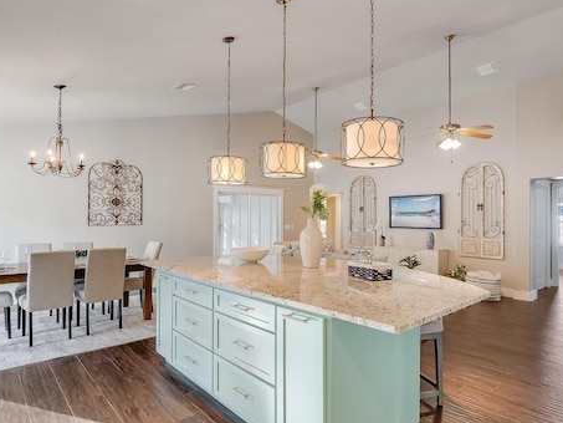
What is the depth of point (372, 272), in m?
2.414
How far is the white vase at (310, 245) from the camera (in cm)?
287.1
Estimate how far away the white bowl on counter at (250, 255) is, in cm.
322.3
